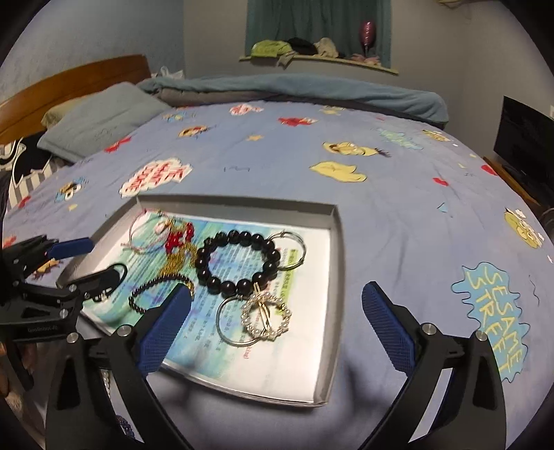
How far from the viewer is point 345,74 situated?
1.63 meters

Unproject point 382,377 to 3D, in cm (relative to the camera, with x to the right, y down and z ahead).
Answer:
(8.1, 11.2, 11.4)

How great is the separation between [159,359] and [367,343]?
0.479 feet

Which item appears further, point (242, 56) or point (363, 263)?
point (242, 56)

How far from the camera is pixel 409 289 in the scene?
6.69 inches

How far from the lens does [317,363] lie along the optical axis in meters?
0.13

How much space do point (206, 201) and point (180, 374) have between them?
203 mm

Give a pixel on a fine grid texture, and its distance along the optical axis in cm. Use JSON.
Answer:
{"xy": [166, 329], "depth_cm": 7.7}

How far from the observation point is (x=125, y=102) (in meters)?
0.77

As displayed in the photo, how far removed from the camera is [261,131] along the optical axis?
56.5 cm

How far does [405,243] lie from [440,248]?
0.05 metres

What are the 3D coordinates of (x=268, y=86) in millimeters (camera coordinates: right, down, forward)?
(-27, -717, 917)

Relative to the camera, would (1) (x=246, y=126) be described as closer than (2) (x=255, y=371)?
No

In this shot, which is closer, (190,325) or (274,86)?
(190,325)

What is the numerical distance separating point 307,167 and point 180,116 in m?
0.72

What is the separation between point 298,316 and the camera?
164 millimetres

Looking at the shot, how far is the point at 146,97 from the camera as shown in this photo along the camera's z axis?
90.1cm

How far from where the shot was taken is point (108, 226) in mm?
236
